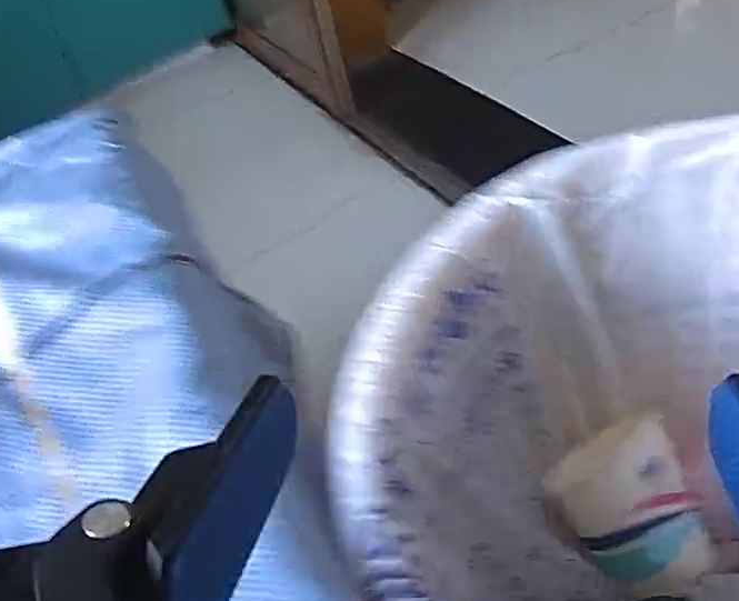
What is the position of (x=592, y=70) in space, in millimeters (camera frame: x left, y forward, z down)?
(-432, 1235, -450)

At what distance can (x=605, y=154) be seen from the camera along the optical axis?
26.9 cm

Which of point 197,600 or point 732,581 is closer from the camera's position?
point 197,600

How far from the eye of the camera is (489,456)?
10.46 inches

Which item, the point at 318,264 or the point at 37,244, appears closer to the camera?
the point at 37,244

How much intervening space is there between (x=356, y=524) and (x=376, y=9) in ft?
4.476

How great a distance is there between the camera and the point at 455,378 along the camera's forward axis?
25.2 centimetres

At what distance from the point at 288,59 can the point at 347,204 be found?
1.607ft

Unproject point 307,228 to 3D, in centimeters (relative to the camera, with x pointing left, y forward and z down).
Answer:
(10.0, 108.4, -11.3)

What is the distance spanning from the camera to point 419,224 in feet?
3.364

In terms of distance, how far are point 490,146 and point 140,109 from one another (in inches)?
35.36

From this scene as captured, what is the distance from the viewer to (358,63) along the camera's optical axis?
1.398m

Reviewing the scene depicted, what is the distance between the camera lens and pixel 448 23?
1500mm

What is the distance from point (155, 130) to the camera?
57.16 inches

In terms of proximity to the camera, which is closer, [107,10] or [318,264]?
[318,264]

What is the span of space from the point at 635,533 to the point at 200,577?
0.896 feet

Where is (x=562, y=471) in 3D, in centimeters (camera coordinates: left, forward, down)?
(-9.0, 31.6, 8.5)

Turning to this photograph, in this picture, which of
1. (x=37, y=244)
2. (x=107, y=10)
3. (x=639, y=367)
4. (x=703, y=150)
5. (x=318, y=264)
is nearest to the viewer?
(x=703, y=150)

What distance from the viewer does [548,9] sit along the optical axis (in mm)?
1470

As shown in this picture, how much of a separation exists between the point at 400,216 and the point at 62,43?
1.032 meters

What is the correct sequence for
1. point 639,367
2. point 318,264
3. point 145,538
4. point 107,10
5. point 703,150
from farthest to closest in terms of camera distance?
point 107,10
point 318,264
point 639,367
point 703,150
point 145,538

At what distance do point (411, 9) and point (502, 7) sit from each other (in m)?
0.236

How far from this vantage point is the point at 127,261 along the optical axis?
274mm
